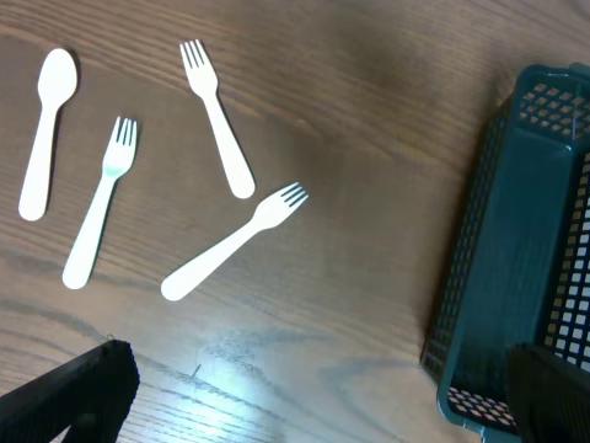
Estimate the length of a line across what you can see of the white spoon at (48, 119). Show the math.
Real size ≈ 16.4 cm
Opposite edges: (23, 218), (66, 50)
Size in the image = √((66 - 23)² + (218 - 50)²) = 173 px
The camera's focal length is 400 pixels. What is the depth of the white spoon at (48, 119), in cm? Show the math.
Distance = focal length · real size / size in the image = 400 · 16.4 / 173 = 37.9 cm
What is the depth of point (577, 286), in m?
0.35
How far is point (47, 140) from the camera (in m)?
0.37
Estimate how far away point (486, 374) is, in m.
0.38
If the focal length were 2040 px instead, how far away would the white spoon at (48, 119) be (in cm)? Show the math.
Distance = focal length · real size / size in the image = 2040 · 16.4 / 173 = 193.4 cm
